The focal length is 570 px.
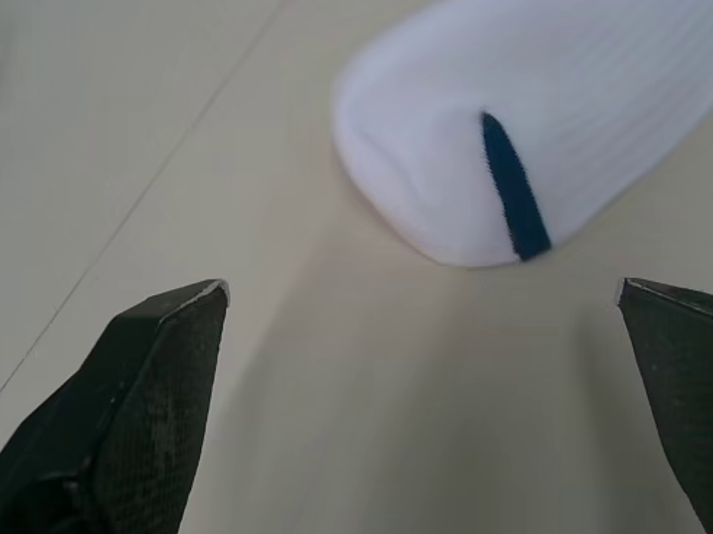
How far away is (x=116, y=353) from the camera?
0.069 metres

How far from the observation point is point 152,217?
192mm

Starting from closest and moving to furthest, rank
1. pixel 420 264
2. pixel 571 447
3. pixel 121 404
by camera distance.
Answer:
pixel 121 404, pixel 571 447, pixel 420 264

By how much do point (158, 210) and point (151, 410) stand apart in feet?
0.448

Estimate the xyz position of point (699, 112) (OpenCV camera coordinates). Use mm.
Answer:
(89, -40, 144)

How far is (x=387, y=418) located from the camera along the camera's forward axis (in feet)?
0.453

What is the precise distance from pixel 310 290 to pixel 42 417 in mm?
101

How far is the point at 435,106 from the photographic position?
0.558ft

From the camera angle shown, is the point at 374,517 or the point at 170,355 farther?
the point at 374,517

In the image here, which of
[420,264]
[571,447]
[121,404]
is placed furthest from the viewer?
[420,264]

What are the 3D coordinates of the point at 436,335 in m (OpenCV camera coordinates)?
(0.020, 0.017, 0.144)

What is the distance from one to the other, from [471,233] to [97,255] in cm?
12.4

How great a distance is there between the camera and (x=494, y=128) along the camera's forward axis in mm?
161

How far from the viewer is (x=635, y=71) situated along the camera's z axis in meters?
0.154

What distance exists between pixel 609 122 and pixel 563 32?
0.036m

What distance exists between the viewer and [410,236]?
157 millimetres

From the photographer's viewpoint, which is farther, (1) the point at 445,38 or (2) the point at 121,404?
(1) the point at 445,38

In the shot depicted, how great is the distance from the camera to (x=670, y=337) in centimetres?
8.5

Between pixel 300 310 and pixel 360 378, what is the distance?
2.7 centimetres

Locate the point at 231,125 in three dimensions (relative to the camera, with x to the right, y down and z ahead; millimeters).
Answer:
(-44, -49, 199)

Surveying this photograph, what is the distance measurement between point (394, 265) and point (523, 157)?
4.6cm

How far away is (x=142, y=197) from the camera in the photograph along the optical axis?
0.650ft

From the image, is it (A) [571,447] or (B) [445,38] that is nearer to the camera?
(A) [571,447]
